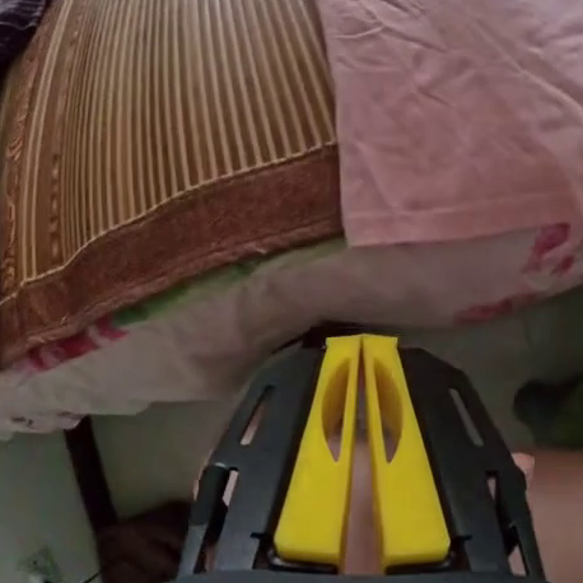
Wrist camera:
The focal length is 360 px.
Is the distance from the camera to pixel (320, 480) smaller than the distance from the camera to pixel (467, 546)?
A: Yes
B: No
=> B
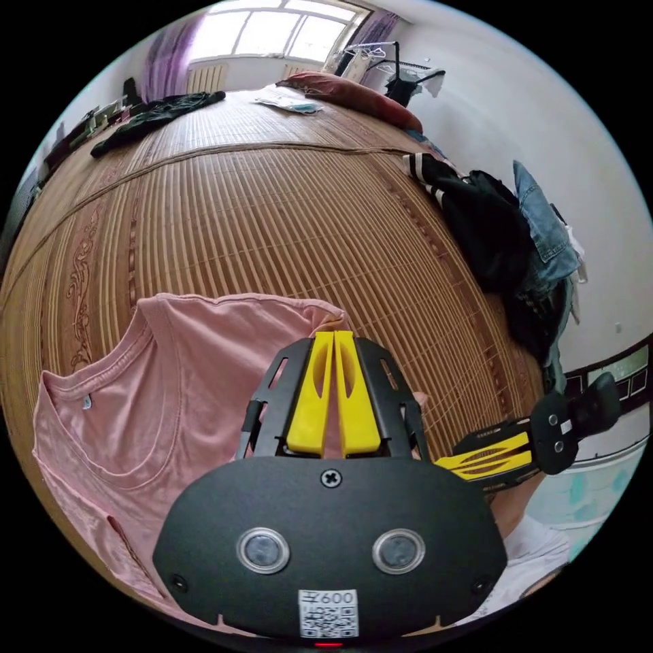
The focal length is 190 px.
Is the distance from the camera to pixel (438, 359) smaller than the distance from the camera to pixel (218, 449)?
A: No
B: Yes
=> A
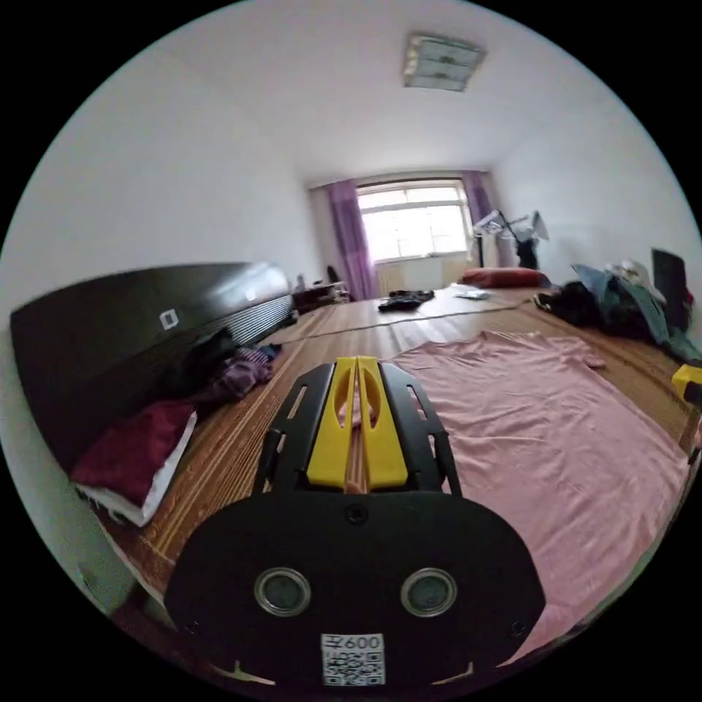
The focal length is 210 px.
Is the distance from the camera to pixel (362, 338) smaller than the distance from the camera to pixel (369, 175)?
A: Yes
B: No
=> A
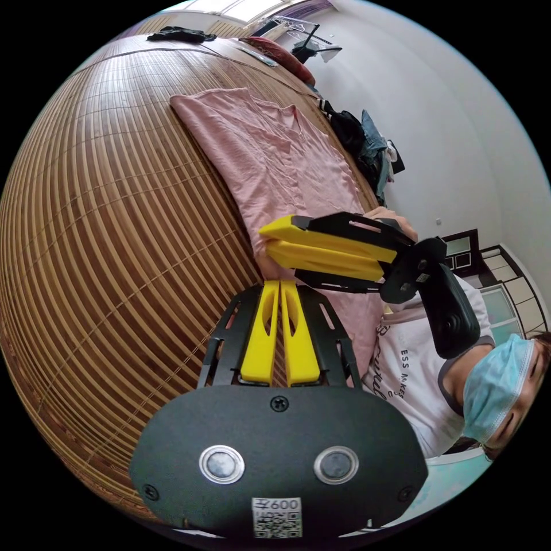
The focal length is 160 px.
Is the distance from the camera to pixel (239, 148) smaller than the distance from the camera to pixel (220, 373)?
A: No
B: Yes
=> A
